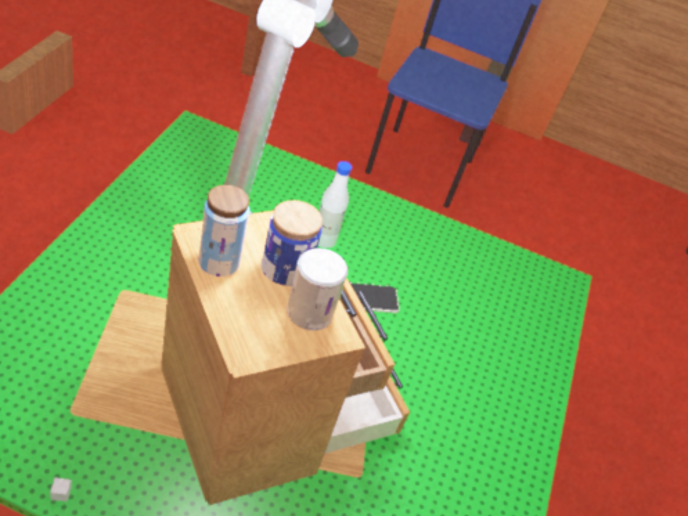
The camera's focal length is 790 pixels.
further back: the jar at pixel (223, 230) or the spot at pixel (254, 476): The spot at pixel (254, 476).
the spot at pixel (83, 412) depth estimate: 1.5 metres.
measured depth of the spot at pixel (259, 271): 1.3 metres.
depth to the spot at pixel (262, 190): 2.0 metres.
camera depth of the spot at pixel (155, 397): 1.5 metres.
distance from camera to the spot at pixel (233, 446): 1.3 metres.
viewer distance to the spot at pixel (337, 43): 1.8 metres.
